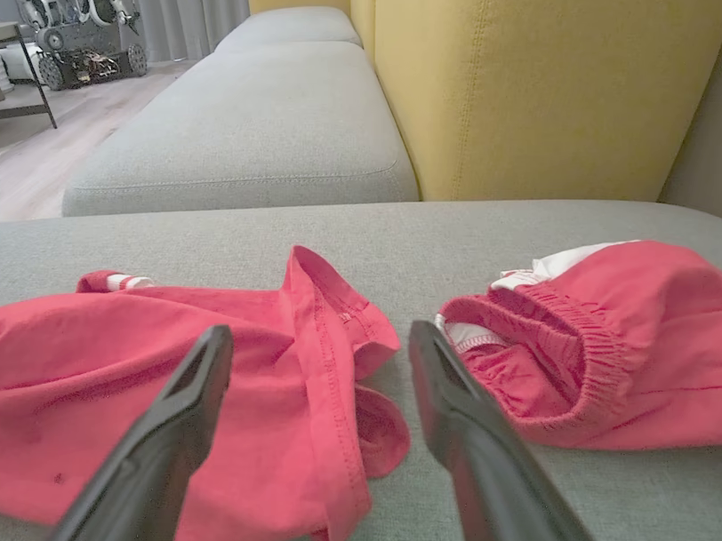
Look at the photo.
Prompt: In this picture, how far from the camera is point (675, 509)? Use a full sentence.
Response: The estimated depth of point (675, 509) from the camera is 208 millimetres.

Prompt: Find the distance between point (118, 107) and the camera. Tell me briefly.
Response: From the lens, point (118, 107) is about 2339 millimetres away.

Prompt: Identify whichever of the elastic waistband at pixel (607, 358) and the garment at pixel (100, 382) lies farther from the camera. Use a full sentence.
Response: In this photo, of the elastic waistband at pixel (607, 358) and the garment at pixel (100, 382), the more distant one is the elastic waistband.

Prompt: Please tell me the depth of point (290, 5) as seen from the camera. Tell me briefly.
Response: The camera sees point (290, 5) at a depth of 2609 millimetres.

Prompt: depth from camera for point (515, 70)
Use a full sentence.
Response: Relative to the camera, point (515, 70) sits at a depth of 531 millimetres.

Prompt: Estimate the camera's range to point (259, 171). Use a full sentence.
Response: Relative to the camera, point (259, 171) sits at a depth of 644 millimetres.

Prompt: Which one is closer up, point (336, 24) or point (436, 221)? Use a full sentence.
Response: Of point (336, 24) and point (436, 221), nearest the camera position is point (436, 221).

